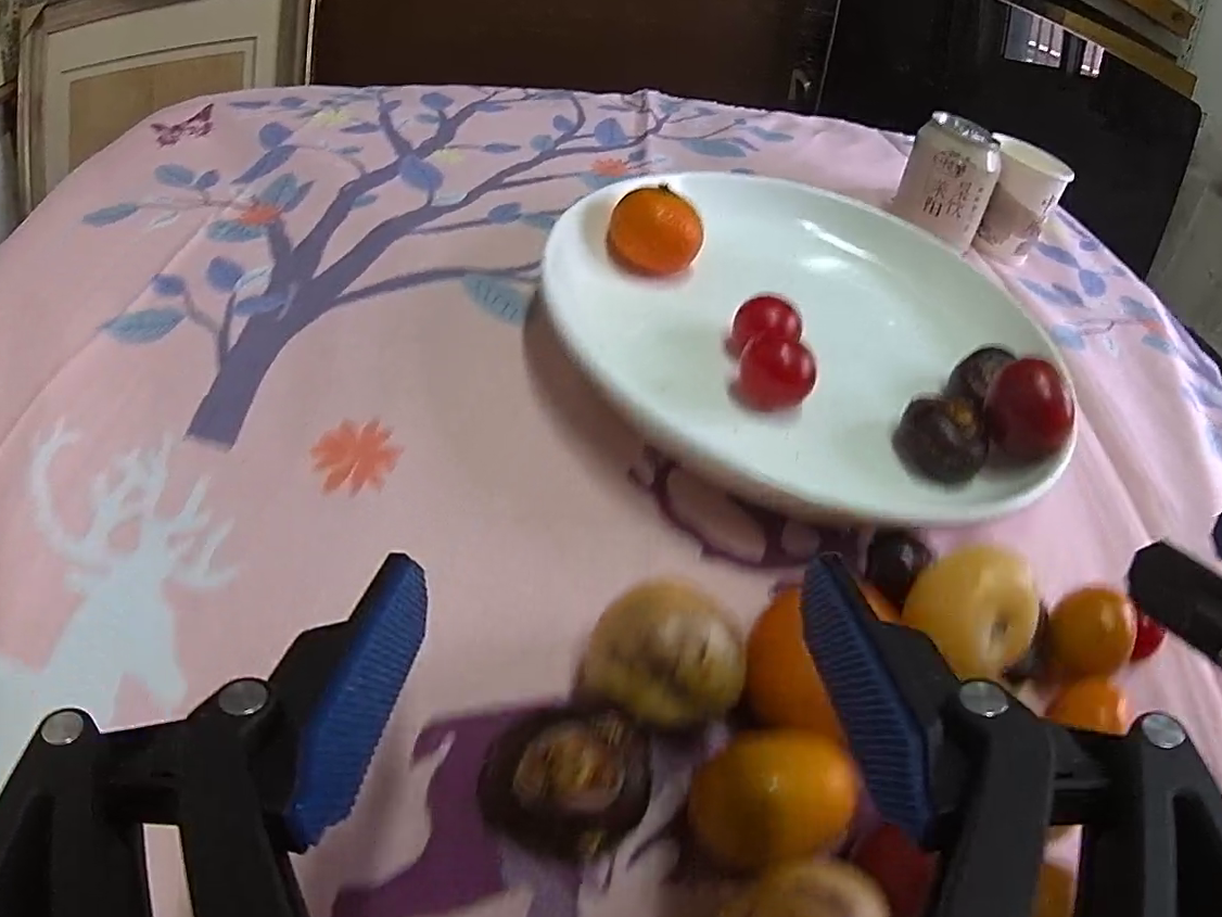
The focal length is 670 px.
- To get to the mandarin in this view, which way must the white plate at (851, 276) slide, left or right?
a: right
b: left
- b
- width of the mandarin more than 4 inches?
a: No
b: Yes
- a
